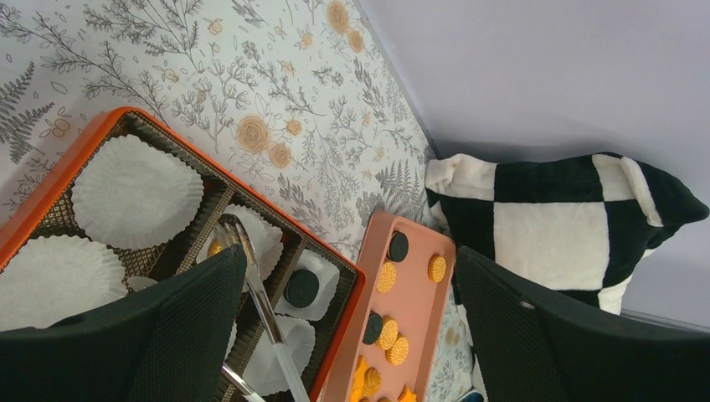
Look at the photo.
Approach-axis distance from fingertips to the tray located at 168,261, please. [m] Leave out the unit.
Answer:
0.078
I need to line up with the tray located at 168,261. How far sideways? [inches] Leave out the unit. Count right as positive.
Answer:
-6.3
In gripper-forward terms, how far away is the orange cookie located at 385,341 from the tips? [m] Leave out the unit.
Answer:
0.111
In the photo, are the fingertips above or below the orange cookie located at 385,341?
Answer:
above
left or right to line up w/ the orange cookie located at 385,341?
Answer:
right
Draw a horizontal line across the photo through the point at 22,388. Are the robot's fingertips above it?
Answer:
yes
